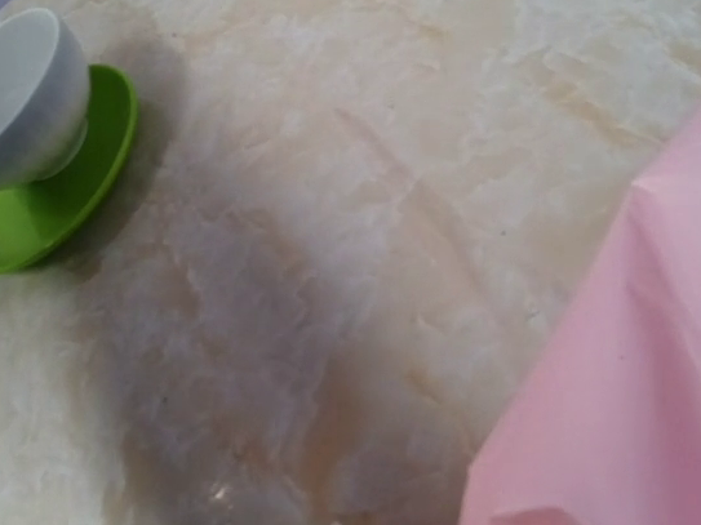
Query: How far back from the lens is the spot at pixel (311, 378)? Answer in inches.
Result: roughly 10.2 inches
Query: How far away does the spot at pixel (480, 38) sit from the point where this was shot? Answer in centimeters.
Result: roughly 30.6 centimeters
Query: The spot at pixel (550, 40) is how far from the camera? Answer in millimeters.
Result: roughly 289 millimeters
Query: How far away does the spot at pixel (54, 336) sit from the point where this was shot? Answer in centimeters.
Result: roughly 32.5 centimeters
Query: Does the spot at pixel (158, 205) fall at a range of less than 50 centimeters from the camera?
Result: yes
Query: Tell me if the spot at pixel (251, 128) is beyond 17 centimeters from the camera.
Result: yes
